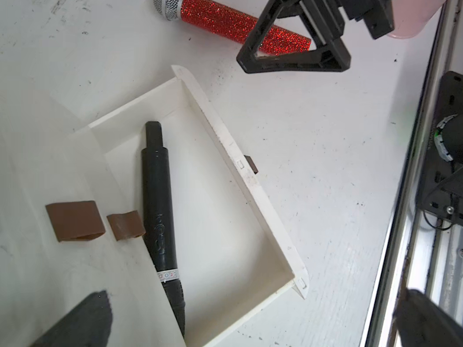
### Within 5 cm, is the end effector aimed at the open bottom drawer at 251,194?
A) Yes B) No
B) No

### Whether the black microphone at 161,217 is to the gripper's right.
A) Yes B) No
B) No

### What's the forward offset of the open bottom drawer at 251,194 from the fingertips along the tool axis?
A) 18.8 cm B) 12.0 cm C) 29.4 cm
A) 18.8 cm

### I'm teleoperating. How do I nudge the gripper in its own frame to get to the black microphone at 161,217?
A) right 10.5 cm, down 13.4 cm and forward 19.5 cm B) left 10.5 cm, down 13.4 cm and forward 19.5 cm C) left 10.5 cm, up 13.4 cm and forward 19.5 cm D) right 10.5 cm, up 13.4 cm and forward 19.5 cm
B) left 10.5 cm, down 13.4 cm and forward 19.5 cm

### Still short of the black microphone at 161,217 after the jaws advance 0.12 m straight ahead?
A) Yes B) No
A) Yes

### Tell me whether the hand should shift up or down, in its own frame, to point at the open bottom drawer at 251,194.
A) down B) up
A) down

